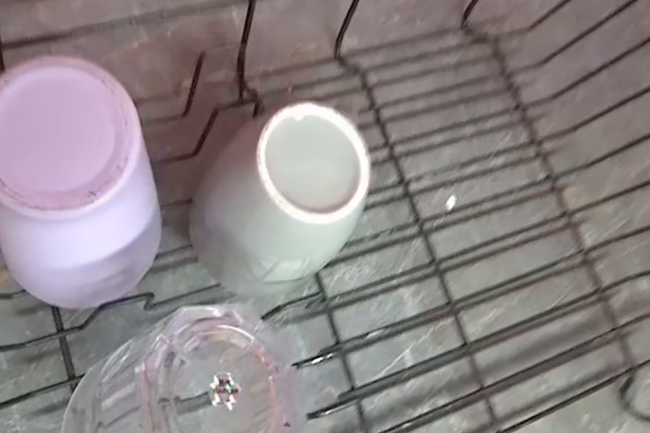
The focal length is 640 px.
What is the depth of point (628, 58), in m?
0.51
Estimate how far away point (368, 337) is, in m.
0.40
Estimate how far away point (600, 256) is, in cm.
45.6
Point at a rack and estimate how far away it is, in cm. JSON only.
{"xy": [575, 348], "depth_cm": 42.9}
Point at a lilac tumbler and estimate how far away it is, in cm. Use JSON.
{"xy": [54, 136], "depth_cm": 23.0}
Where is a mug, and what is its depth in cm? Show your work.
Location: (280, 199)
Endpoints: (223, 150), (340, 247)
Size in pixels = sqrt((340 - 223)**2 + (247 - 150)**2) = 152 px
Real size ~ 6.7 cm
Depth = focal length * real size / size in pixels = 640 * 6.7 / 152 = 28.2 cm
